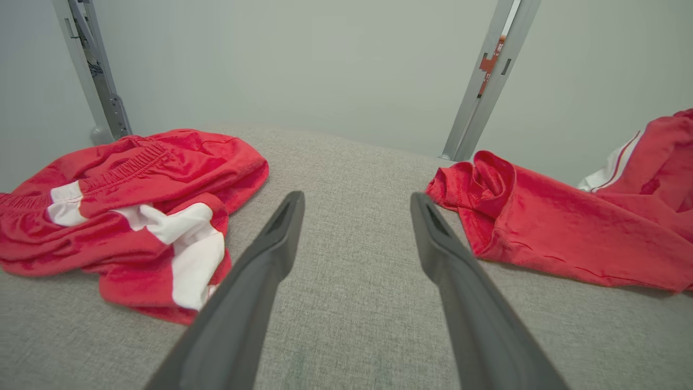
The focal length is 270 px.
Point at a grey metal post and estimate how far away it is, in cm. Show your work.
Location: (468, 116)
Edges: (472, 72), (504, 84)
Size in pixels = √((504 - 472)² + (84 - 72)²) = 34 px
Real size ≈ 8.1 cm
Depth = focal length · real size / size in pixels = 270 · 8.1 / 34 = 64.3 cm
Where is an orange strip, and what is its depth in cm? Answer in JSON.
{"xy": [490, 63], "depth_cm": 58.5}
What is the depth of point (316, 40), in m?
0.62
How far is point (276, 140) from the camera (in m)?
0.38
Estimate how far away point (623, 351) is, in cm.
17.7
